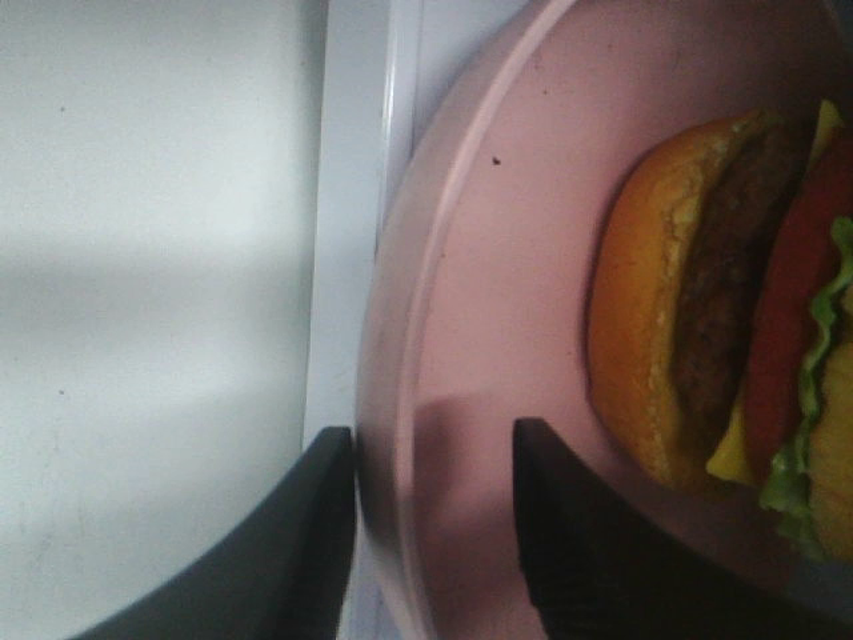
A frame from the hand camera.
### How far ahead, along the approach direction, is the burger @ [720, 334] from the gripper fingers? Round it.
about 4 centimetres

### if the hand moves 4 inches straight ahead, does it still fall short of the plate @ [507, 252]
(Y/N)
N

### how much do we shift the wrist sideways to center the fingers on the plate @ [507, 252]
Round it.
2 centimetres to the right

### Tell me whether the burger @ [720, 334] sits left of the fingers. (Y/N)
N

